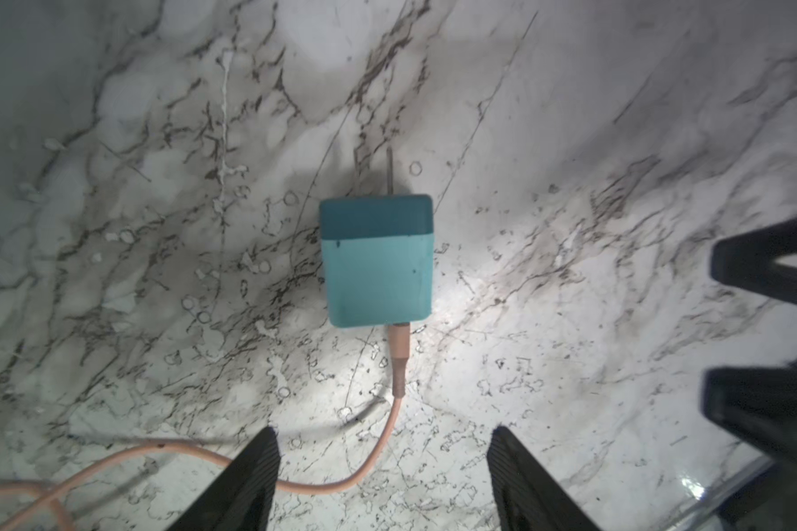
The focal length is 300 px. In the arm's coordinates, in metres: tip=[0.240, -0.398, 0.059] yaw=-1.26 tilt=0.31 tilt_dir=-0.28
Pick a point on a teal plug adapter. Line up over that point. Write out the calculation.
Teal plug adapter: at (376, 263)
Going straight down, the gripper lands at: (362, 369)
Offset right in the image ≈ 0.003 m
Offset up in the image ≈ 0.051 m
Image right, in the arm's axes = (cos(yaw), sin(yaw)) = (cos(-1.26), sin(-1.26)) = (0.306, -0.952)
Image up, in the arm's axes = (-sin(yaw), cos(yaw)) = (0.952, 0.306)
Move = offset right * image right + offset up * image up = 0.003 * (0.306, -0.952) + 0.051 * (0.952, 0.306) = (0.049, 0.013) m
Target = tip + move = (0.240, -0.398) + (0.049, 0.013) = (0.289, -0.385) m
Distance to move = sqrt(0.049^2 + 0.013^2) = 0.051 m
Lined up already (within 0.02 m)? 0.051 >= 0.02, so no
